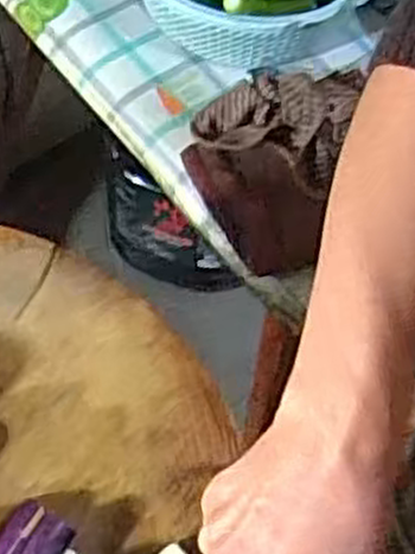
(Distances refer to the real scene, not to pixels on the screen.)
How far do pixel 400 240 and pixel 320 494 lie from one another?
0.109 m

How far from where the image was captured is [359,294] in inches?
15.42

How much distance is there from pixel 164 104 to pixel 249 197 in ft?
0.447

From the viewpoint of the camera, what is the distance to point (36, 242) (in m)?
0.564

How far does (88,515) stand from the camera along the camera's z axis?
493mm

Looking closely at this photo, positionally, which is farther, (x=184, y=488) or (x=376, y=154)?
(x=184, y=488)

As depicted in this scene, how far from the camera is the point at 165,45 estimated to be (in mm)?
913

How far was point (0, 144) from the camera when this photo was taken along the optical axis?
56.89 inches

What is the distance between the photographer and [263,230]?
2.686 ft

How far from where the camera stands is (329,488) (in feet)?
1.225

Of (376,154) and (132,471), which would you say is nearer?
(376,154)

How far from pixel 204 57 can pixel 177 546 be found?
1.820 feet

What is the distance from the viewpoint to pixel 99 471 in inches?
19.86

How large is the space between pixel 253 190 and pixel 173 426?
0.353 m

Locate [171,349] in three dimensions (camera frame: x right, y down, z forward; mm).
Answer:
(-21, 41, 537)

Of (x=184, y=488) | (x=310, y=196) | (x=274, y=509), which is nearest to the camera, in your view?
(x=274, y=509)

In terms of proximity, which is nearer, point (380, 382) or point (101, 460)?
point (380, 382)

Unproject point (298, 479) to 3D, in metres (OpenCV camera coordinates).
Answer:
(0.036, 0.081, 0.377)

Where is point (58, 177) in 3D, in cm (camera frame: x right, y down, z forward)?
(-25.2, -16.9, 156.9)

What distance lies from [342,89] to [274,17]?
0.088m

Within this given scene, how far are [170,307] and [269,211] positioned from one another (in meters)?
0.632

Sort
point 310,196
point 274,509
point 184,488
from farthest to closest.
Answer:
1. point 310,196
2. point 184,488
3. point 274,509

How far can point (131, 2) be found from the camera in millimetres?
942
